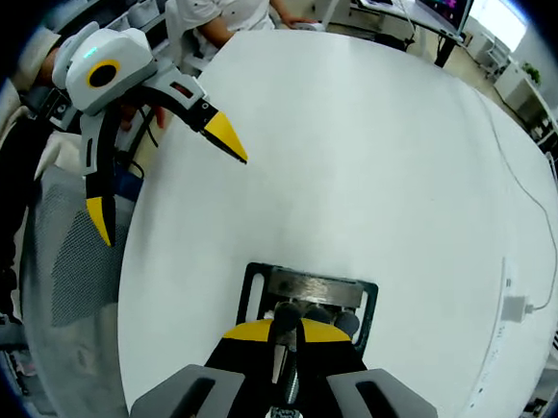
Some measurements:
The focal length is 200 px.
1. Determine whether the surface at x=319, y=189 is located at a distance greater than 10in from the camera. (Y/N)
N
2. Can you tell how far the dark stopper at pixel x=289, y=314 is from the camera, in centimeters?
11.5cm
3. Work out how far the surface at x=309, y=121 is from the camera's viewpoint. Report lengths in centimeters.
24.9cm
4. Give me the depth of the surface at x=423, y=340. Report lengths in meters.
0.154m
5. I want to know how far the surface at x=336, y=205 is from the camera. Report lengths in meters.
0.213m
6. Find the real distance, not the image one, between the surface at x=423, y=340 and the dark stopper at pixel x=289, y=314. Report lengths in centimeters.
18.7cm
